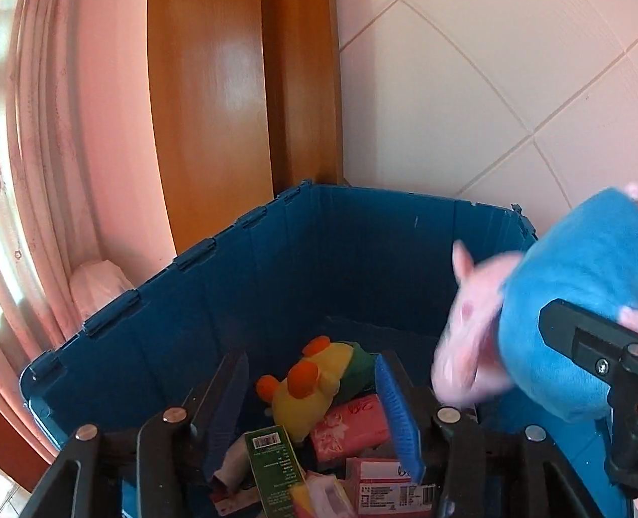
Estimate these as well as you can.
(1) Let me know the depth of the yellow plush duck seen at (310, 389).
Solution: 35.7 cm.
(2) At what distance from the camera does the crate seen at (259, 264) appear?
Solution: 41.9 cm.
(3) Give me the depth of the spot at (322, 65).
Solution: 49.9 cm.
(4) Please tell me whether the spot at (430, 179) or the spot at (103, 252) is farther from the camera.
Solution: The spot at (103, 252).
(5) Depth to the spot at (410, 304), please.
Solution: 60.3 cm.
(6) For this image, is the spot at (196, 161) less than 30 cm away from the camera?
Solution: No.
